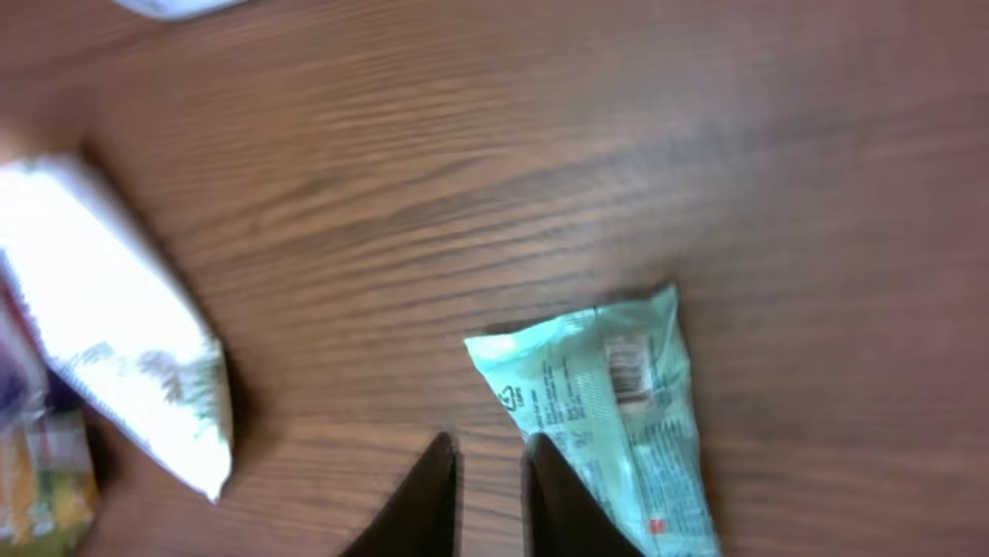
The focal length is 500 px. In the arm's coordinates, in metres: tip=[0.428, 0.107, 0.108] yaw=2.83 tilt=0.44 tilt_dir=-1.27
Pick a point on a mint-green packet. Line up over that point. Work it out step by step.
Mint-green packet: at (584, 373)
Spot straight below the gripper: (560, 349)
Gap right in the picture: about 0.010 m
Gap up in the picture: about -0.008 m
Picture right, in the arm's axes = (cos(yaw), sin(yaw)) = (cos(2.83), sin(2.83)) = (-0.952, 0.307)
Picture up, in the arm's axes = (-sin(yaw), cos(yaw)) = (-0.307, -0.952)
Move = gap right * picture right + gap up * picture up = 0.010 * (-0.952, 0.307) + (-0.008) * (-0.307, -0.952) = (-0.007, 0.011) m
New position = tip + move = (0.428, 0.107) + (-0.007, 0.011) = (0.421, 0.118) m
Distance to move = sqrt((-0.007)^2 + 0.011^2) = 0.013 m
Lined up to begin with (within 0.02 m)? 0.013 < 0.02, so yes
